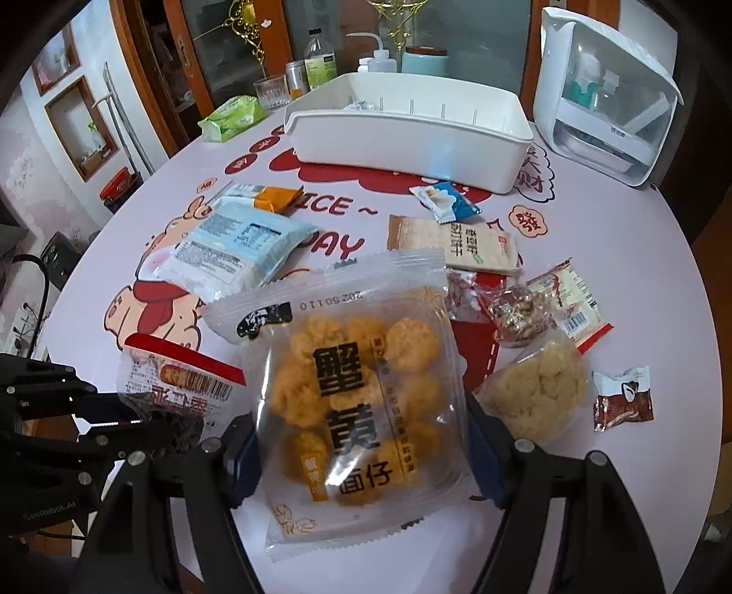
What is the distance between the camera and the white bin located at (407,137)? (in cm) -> roughly 26.3 centimetres
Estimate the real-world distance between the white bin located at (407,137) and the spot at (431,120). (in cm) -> roughly 3.8 centimetres
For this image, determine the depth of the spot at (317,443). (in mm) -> roughly 84 millimetres
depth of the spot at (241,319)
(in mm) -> roughly 98 millimetres
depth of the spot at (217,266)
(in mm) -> roughly 223 millimetres
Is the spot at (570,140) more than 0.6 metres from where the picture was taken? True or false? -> false
